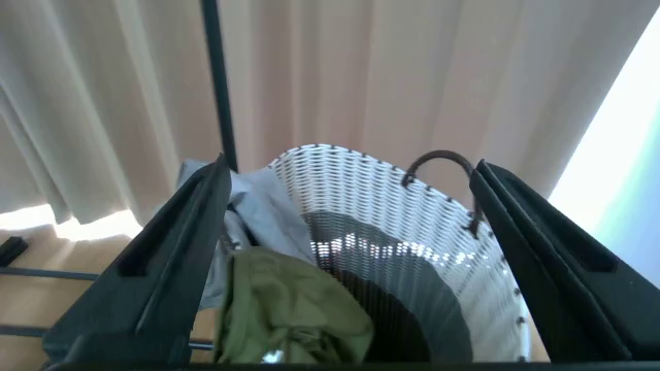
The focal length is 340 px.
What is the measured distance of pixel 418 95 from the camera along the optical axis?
762mm

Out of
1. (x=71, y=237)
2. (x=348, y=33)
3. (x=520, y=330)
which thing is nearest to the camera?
(x=520, y=330)

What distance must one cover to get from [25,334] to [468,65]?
3.583ft

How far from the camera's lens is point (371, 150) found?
2.792ft

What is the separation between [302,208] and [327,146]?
0.473 feet

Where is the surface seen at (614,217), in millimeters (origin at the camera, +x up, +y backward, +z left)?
(-59, -645, -550)

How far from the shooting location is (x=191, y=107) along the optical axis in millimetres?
765

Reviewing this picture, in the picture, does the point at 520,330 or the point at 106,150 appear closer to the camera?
the point at 520,330

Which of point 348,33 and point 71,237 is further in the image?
point 71,237

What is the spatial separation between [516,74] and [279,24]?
517 mm

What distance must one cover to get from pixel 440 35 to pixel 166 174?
75.1cm

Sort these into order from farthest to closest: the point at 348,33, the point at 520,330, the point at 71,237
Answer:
the point at 71,237 > the point at 348,33 > the point at 520,330

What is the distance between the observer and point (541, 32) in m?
0.67

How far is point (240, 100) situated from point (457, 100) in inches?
19.61

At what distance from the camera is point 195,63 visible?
69.9cm

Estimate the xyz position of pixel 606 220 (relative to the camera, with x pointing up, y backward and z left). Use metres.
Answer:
(-0.064, -0.659, -0.548)

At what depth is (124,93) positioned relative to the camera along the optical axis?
734 mm

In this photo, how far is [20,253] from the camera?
2.693ft

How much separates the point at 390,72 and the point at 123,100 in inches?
23.52

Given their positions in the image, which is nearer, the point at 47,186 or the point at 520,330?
the point at 520,330

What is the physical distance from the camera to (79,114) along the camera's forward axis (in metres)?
0.78

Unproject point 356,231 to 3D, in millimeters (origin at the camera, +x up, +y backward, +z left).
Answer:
(-84, -642, -50)

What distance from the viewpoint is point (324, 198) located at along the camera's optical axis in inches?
25.61
